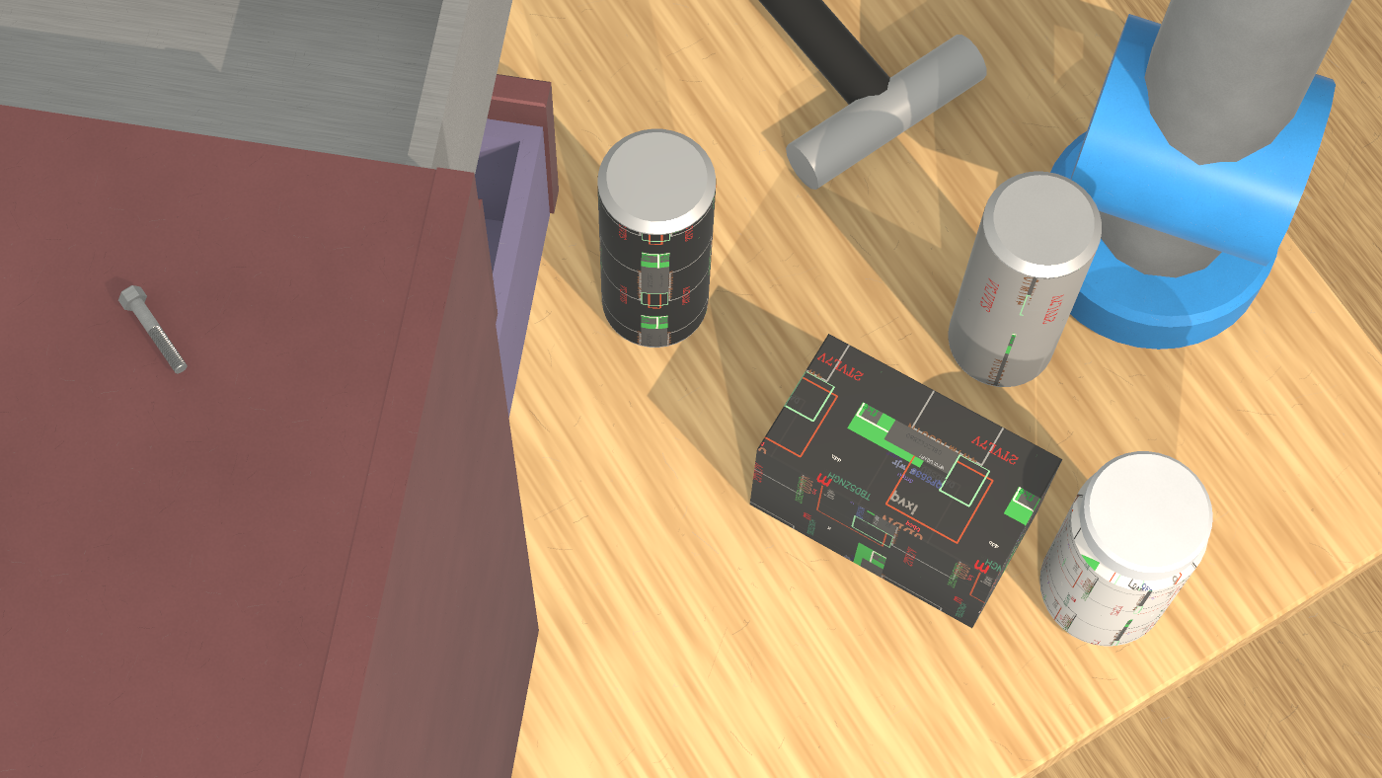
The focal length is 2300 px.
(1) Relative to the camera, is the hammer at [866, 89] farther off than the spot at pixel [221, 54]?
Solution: yes
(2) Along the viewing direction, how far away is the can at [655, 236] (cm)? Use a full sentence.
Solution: In this image, the depth of the can at [655, 236] is roughly 102.0 cm.
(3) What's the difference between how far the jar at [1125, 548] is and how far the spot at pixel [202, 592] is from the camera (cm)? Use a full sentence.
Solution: The jar at [1125, 548] is more remote from the camera than the spot at pixel [202, 592] by 37.6 cm.
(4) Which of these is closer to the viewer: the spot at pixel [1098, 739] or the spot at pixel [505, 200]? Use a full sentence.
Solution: Of the spot at pixel [1098, 739] and the spot at pixel [505, 200], the one in front from the camera's view is the spot at pixel [505, 200].
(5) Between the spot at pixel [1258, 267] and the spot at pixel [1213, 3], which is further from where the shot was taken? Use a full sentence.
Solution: Between the spot at pixel [1213, 3] and the spot at pixel [1258, 267], the more distant from the lens is the spot at pixel [1258, 267].
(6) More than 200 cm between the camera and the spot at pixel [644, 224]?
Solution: no
